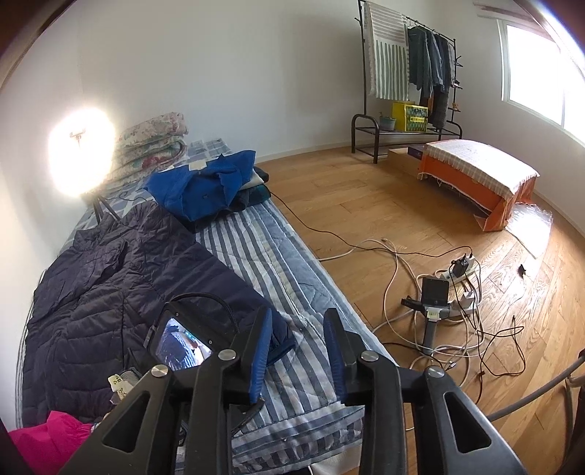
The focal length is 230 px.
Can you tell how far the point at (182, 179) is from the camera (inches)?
19.7 inches
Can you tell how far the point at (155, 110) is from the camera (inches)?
44.7 inches
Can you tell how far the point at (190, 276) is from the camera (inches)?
14.8 inches
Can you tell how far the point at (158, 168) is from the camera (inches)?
40.9 inches
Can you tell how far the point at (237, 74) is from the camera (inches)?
47.3 inches
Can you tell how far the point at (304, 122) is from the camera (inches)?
65.0 inches
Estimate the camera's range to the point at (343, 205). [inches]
45.0 inches
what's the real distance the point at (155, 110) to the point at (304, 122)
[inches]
47.0 inches
